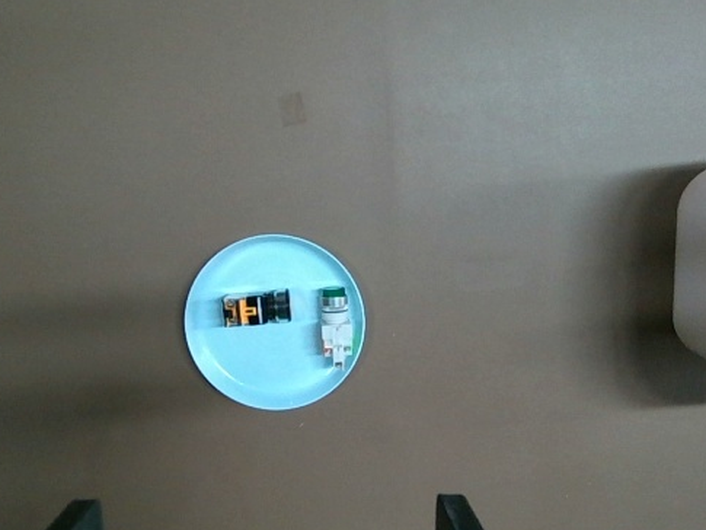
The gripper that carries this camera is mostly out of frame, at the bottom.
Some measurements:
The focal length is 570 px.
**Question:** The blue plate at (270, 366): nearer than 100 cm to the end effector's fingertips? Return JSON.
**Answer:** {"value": true}

